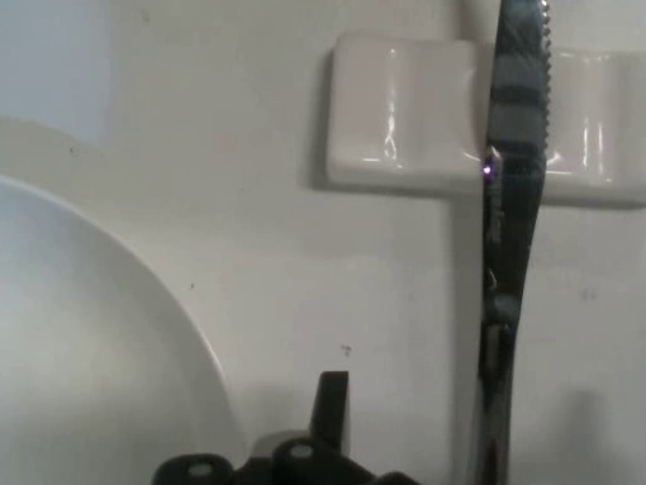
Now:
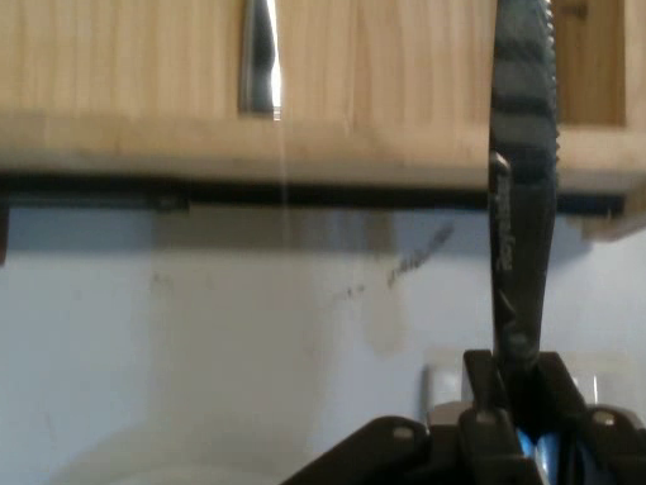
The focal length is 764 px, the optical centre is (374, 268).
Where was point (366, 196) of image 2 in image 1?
out of view
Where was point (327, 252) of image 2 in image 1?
out of view
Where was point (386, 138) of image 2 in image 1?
out of view
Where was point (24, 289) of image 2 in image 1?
out of view
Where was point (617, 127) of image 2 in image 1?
out of view
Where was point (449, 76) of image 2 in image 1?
out of view
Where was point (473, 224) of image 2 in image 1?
out of view
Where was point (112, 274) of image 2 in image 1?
out of view
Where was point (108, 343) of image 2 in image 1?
out of view
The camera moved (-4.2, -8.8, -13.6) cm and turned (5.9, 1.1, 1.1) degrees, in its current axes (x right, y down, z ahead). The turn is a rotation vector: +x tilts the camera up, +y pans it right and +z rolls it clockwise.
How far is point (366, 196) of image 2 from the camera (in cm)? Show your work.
Match in image 1: out of view, so can't triangulate
Depth by eye ~ 32.6 cm
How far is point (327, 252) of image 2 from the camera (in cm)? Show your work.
Match in image 1: out of view, so can't triangulate
Depth by eye ~ 37.5 cm
